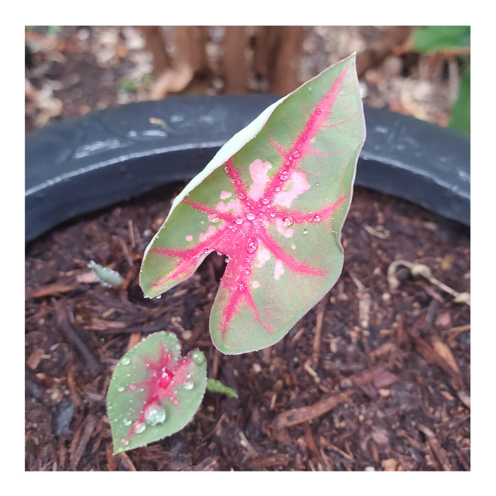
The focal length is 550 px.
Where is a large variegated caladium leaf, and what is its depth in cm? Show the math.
Location: (269, 213)
Opposite edges: (212, 337), (353, 56)
Span in the image = √((353 - 212)² + (337 - 56)²) = 314 px
Physical span ≈ 9.9 cm
Distance = focal length · physical span / span in the image = 550 · 9.9 / 314 = 17.3 cm
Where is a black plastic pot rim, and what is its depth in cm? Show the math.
Location: (195, 139)
Opposite edges: (25, 157), (468, 154)
Span in the image = √((468 - 25)² + (157 - 154)²) = 443 px
Physical span ≈ 18.8 cm
Distance = focal length · physical span / span in the image = 550 · 18.8 / 443 = 23.3 cm
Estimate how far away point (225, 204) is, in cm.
17.7
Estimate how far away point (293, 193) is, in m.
0.175
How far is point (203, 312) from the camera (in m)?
0.232
